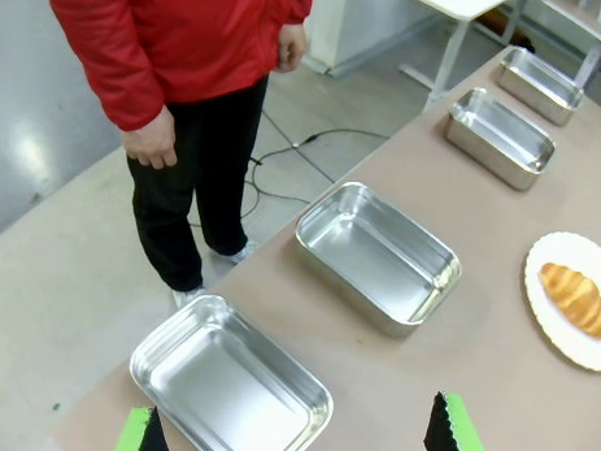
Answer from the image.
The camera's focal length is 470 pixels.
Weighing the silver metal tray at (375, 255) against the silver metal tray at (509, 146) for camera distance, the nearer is the silver metal tray at (375, 255).
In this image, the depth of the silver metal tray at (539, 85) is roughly 81.8 cm.
